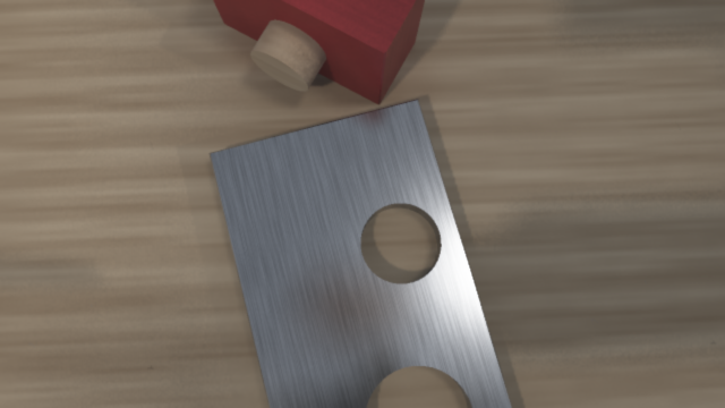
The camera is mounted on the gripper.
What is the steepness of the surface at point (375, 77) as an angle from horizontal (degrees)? 90 deg
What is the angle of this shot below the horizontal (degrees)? 80 deg
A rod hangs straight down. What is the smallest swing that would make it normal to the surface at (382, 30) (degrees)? 0 deg
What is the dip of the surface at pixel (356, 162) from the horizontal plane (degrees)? 0 deg
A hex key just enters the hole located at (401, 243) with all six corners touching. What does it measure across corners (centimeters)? 2.6 centimeters
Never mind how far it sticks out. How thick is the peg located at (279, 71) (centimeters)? 2.1 centimeters
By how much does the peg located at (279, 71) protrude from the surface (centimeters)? 1.2 centimeters
